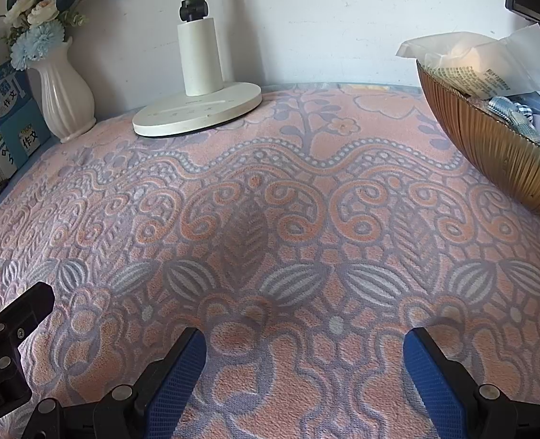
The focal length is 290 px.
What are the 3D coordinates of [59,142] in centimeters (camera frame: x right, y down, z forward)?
(-36.3, -14.1, 39.9)

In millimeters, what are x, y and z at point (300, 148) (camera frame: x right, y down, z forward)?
(24, -59, 236)

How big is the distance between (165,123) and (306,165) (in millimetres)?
156

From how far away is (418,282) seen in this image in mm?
134

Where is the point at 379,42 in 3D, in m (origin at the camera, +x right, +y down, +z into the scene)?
(0.140, -0.249, 0.333)

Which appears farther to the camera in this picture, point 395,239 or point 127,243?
point 127,243

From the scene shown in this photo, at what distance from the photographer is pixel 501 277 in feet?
0.408

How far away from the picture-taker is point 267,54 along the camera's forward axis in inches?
14.63

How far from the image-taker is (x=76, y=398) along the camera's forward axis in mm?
109

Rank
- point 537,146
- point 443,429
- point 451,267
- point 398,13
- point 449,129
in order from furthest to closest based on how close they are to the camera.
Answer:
point 398,13
point 449,129
point 451,267
point 537,146
point 443,429

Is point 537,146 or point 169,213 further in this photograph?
point 169,213

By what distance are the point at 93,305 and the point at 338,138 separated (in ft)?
0.732

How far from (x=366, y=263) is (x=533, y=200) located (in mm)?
119

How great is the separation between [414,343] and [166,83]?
1.539 feet

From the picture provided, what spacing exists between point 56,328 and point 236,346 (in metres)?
0.124

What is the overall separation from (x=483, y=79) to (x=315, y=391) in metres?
0.215

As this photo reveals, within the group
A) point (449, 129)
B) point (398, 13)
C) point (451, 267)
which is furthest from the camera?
point (398, 13)

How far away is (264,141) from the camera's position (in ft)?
0.814

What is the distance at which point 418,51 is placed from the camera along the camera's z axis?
0.173 metres

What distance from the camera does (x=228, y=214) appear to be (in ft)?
0.615

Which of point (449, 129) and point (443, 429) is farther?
point (449, 129)

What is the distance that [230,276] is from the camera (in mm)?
153

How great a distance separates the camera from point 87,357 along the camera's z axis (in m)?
0.126
